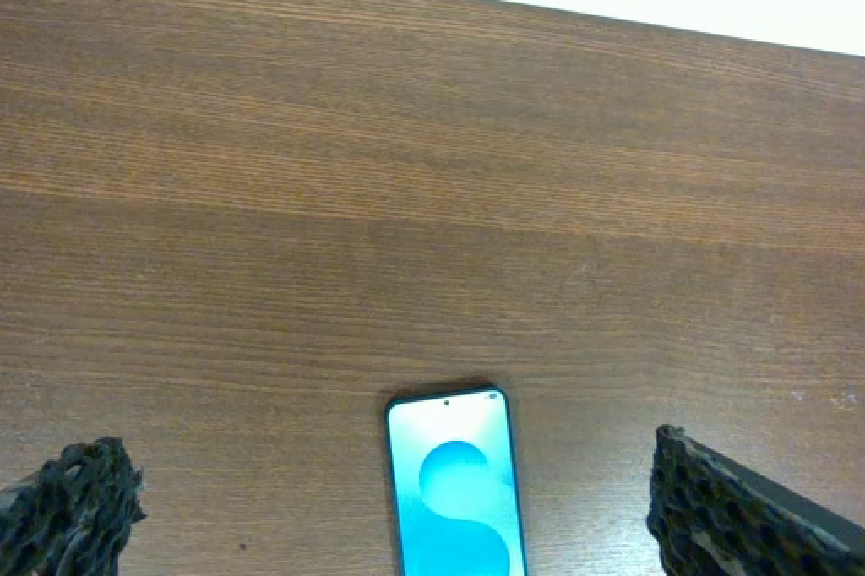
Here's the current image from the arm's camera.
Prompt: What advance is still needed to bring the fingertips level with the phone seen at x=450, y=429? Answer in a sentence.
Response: Depth-wise, along the approach, the phone lies in front of the fingers by 18.2 cm.

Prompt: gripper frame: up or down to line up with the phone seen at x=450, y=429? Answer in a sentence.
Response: For pointing at the phone seen at x=450, y=429, the required vertical shift in the tool frame is down.

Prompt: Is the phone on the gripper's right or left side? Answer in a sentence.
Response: In this image, the phone sits on the gripper's right.

